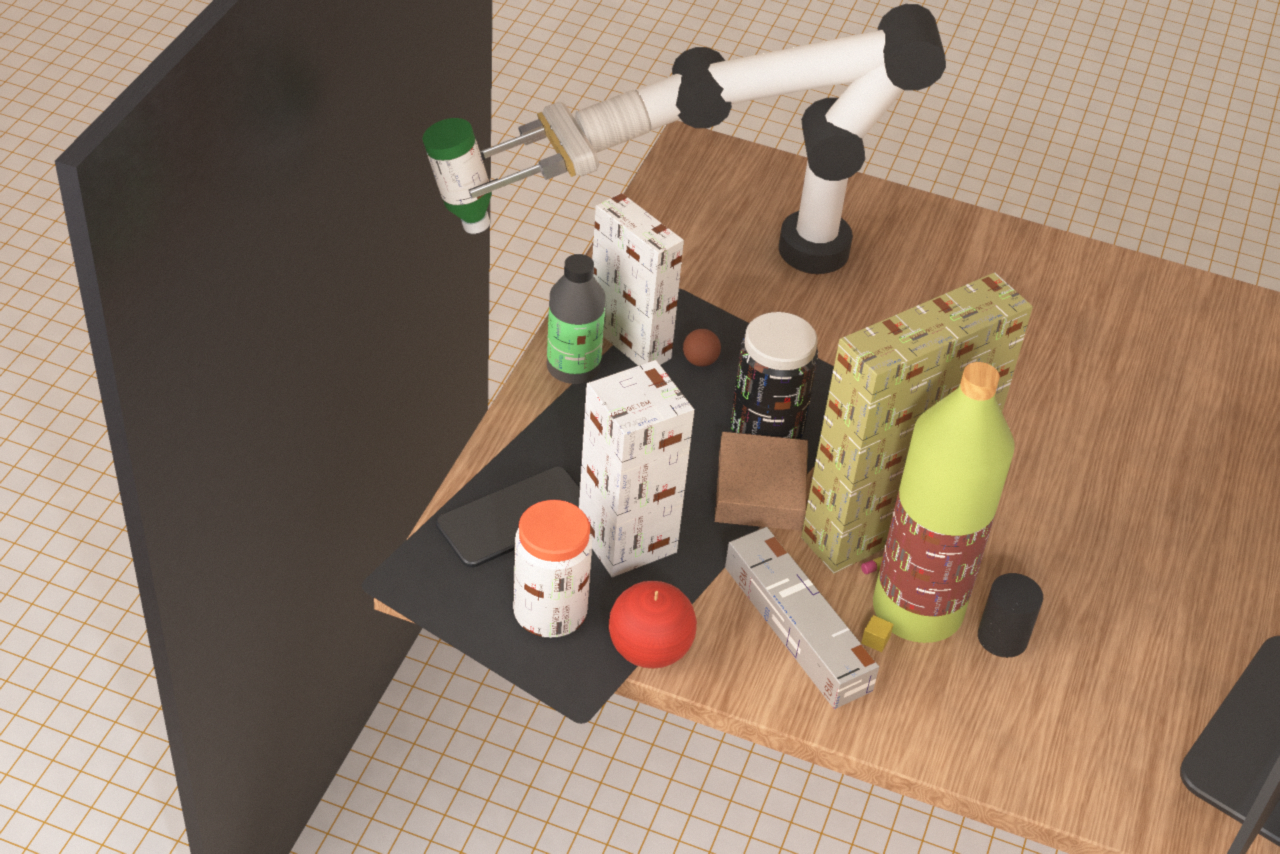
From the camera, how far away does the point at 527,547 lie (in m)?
1.693

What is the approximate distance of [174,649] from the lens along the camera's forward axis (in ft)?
6.592

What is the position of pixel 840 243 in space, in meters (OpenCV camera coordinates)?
(0.224, -0.205, 2.136)

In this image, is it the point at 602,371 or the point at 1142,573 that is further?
the point at 602,371

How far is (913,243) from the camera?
2199mm

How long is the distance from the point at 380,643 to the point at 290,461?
59.1 centimetres

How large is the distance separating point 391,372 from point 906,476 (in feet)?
2.932

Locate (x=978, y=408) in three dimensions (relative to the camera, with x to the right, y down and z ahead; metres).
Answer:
(0.285, -0.016, 1.611)

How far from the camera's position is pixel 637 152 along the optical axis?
368.5 cm

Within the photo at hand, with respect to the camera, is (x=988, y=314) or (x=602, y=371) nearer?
(x=988, y=314)

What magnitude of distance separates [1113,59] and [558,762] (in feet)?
6.917

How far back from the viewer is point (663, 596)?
5.647ft

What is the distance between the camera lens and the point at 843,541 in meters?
1.816

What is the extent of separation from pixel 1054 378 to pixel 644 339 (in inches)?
17.61

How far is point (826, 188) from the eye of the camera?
2.078m

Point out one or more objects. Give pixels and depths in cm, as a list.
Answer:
- jar [775,377]: 187.2 cm
- bottle [945,510]: 166.5 cm

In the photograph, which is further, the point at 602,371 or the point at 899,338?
the point at 602,371

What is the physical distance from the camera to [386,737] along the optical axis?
2723mm
